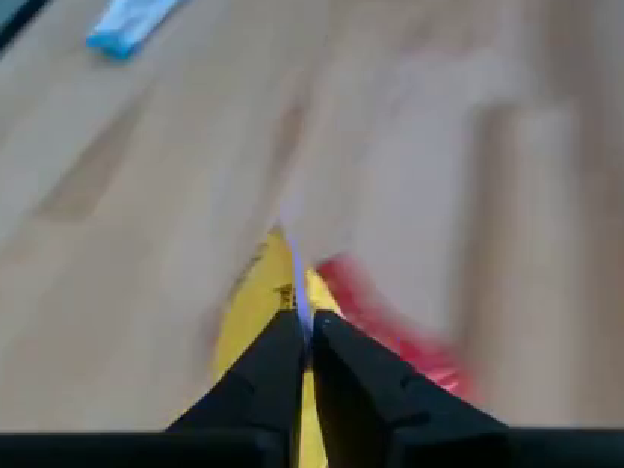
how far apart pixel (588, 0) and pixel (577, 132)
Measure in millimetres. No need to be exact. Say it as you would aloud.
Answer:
one hundred seventeen millimetres
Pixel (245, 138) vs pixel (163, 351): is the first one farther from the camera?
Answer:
yes
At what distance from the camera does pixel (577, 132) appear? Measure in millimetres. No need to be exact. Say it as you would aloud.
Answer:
two hundred fifty-nine millimetres
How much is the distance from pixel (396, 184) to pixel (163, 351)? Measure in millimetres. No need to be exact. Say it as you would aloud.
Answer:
one hundred thirty-three millimetres
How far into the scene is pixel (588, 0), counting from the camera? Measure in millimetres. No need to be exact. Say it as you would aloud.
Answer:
three hundred twenty millimetres
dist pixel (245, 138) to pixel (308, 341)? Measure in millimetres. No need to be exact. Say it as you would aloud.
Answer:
one hundred eighty-seven millimetres
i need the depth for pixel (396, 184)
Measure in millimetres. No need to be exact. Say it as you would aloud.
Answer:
two hundred forty-four millimetres
